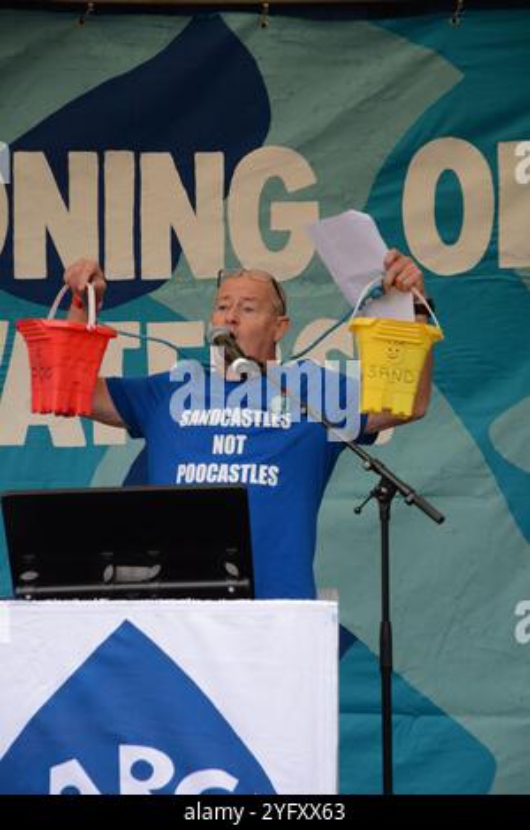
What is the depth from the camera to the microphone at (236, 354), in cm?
743.4
